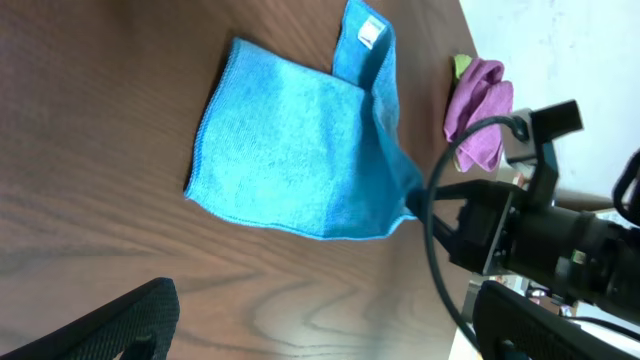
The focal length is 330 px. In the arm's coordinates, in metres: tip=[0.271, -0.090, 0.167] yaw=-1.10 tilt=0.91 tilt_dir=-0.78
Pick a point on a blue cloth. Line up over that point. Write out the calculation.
Blue cloth: at (305, 171)
Spot straight below the gripper: (104, 195)
Gap right in the picture: about 0.175 m
Gap up in the picture: about -0.005 m (measured in the arm's xy plane; from this camera angle, the point appears above the landing spot)
Picture right, in the arm's axes = (cos(yaw), sin(yaw)) = (cos(-1.10), sin(-1.10)) = (0.454, -0.891)
Picture up, in the arm's axes = (-sin(yaw), cos(yaw)) = (0.891, 0.454)
Move = gap right * picture right + gap up * picture up = 0.175 * (0.454, -0.891) + (-0.005) * (0.891, 0.454) = (0.075, -0.158) m
Goal = tip + move = (0.271, -0.090) + (0.075, -0.158) = (0.346, -0.248) m
Length of the move = sqrt(0.075^2 + (-0.158)^2) = 0.175 m
Lined up before moving (within 0.02 m)? 0.175 >= 0.02, so no
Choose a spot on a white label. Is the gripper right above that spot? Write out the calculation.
White label: at (370, 31)
Spot straight below the gripper: (104, 195)
Gap right in the picture: about 0.277 m
Gap up in the picture: about 0.147 m
Picture right, in the arm's axes = (cos(yaw), sin(yaw)) = (cos(-1.10), sin(-1.10)) = (0.454, -0.891)
Picture up, in the arm's axes = (-sin(yaw), cos(yaw)) = (0.891, 0.454)
Move = gap right * picture right + gap up * picture up = 0.277 * (0.454, -0.891) + 0.147 * (0.891, 0.454) = (0.257, -0.180) m
Goal = tip + move = (0.271, -0.090) + (0.257, -0.180) = (0.528, -0.270) m
Length of the move = sqrt(0.257^2 + (-0.180)^2) = 0.314 m
Lined up (within 0.02 m)? 0.314 >= 0.02, so no
